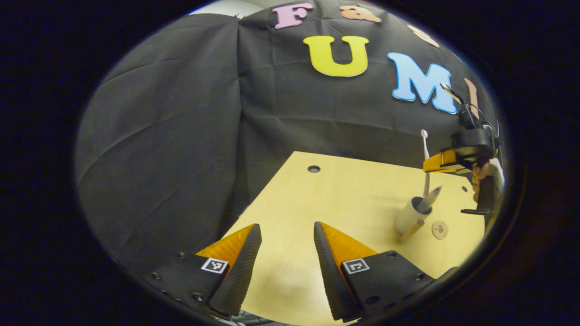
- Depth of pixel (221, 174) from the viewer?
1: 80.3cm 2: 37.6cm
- 1: 80.3cm
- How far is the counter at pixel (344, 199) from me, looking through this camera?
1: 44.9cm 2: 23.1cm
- 1: 44.9cm
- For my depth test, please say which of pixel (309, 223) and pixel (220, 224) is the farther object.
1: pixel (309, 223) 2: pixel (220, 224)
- 2: pixel (220, 224)
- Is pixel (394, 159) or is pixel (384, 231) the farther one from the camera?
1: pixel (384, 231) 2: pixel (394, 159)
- 2: pixel (394, 159)
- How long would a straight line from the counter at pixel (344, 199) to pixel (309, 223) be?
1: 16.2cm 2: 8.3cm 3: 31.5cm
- 1: 16.2cm
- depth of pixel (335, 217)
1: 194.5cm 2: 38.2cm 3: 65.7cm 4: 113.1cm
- 2: 38.2cm
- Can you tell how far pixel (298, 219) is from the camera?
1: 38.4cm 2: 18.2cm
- 1: 38.4cm
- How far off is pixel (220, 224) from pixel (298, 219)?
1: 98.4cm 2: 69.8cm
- 2: 69.8cm
